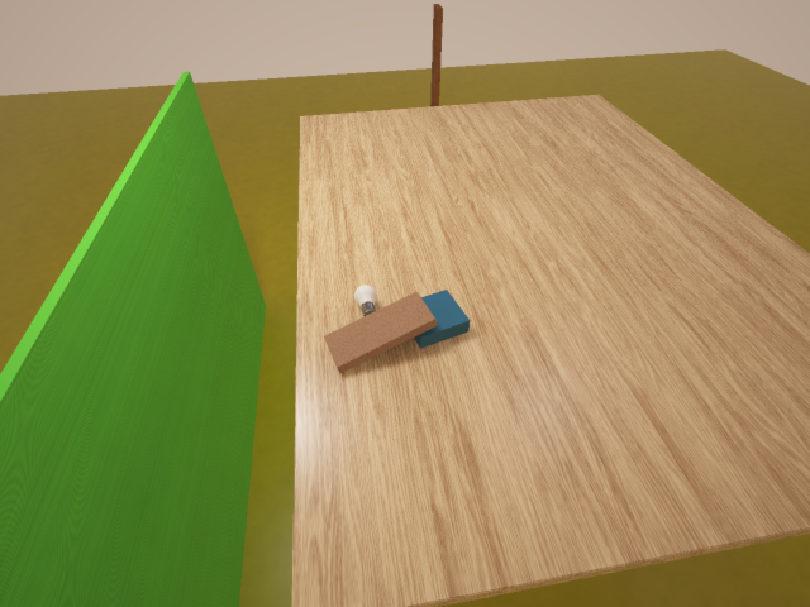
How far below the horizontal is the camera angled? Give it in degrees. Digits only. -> 45
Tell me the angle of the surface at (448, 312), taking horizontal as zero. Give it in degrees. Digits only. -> 0
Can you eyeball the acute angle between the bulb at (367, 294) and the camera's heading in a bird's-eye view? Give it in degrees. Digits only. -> 12
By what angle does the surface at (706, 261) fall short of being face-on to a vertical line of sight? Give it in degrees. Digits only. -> 0
